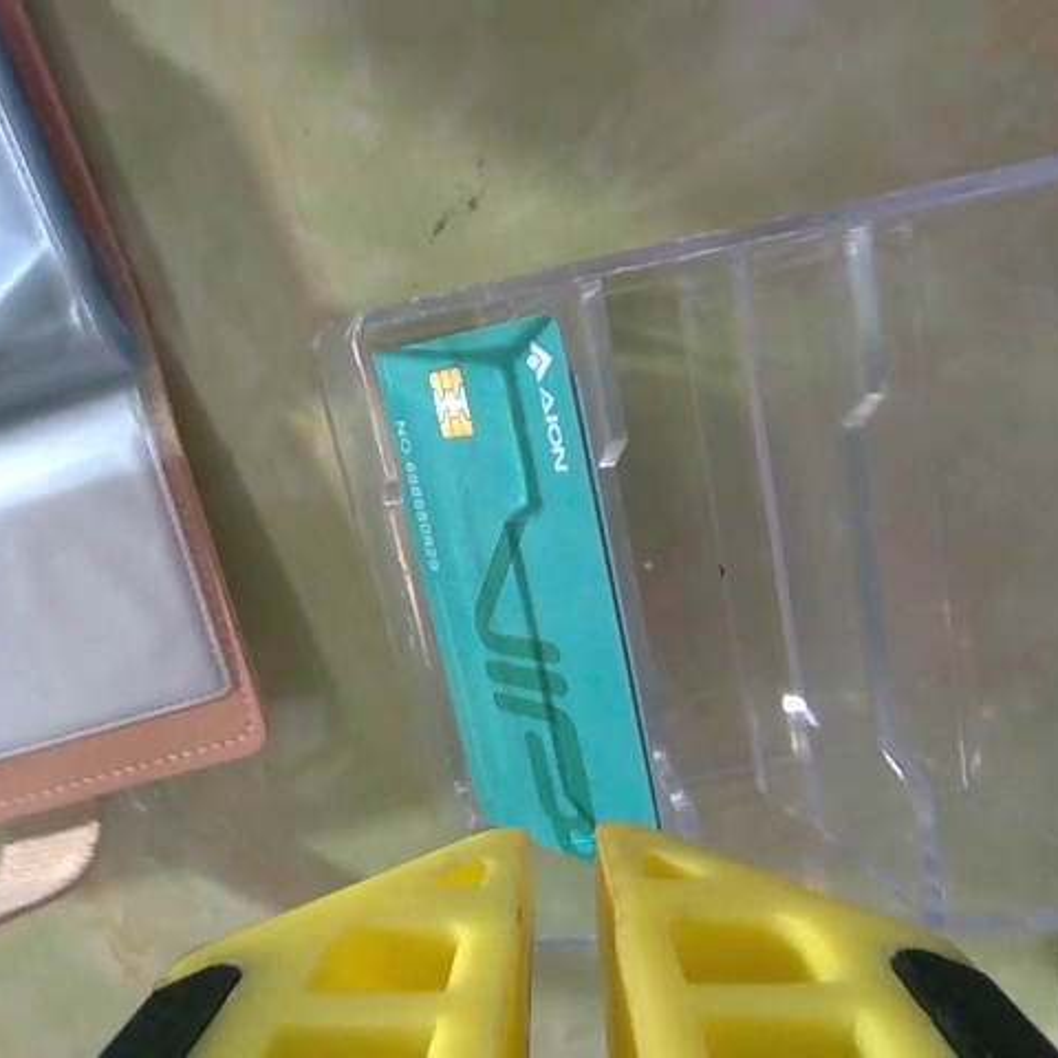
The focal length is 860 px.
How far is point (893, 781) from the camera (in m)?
0.18
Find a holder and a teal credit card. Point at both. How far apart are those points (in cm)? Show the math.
Holder: pixel (104, 772), depth ≈ 16.8 cm
Teal credit card: pixel (510, 574), depth ≈ 13.8 cm
Difference across the image ≈ 9.1 cm
Depth difference = 16.8 − 13.8 = 3.0 cm
Distance = √(difference across the image² + depth difference²) = √(9.1² + 3.0²) = 9.6 cm
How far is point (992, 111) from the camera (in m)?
0.15
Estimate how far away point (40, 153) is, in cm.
14.9
